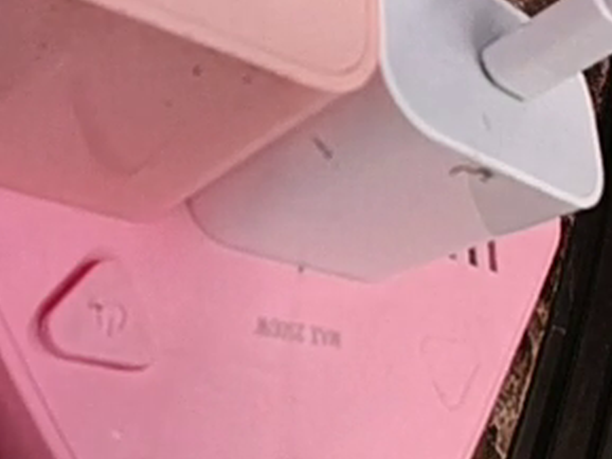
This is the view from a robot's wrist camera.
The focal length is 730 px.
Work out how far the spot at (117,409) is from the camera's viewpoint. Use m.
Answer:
~0.087 metres
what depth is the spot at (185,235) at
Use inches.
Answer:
~3.9 inches
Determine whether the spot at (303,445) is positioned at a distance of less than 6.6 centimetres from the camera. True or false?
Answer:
false
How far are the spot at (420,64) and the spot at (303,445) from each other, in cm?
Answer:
~5.7 centimetres
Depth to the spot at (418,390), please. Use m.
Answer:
~0.119 metres
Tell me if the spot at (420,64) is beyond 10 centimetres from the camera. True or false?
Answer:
false
